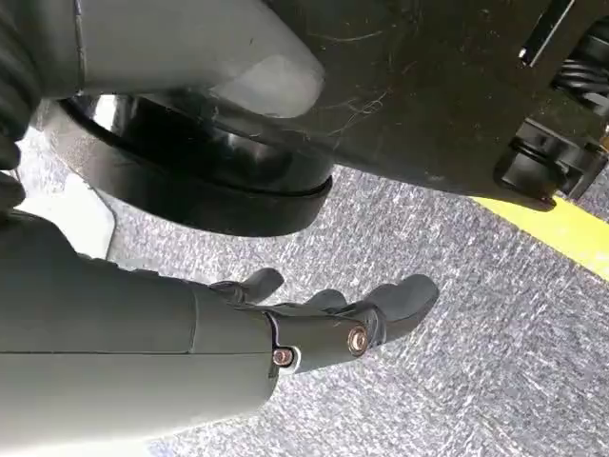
- deeper object, the surface at (457, 291) vs the surface at (97, 78): The surface at (457, 291).
- the surface at (356, 202) observed depth: 35.6 cm.
- the surface at (283, 246) depth: 41.4 cm.
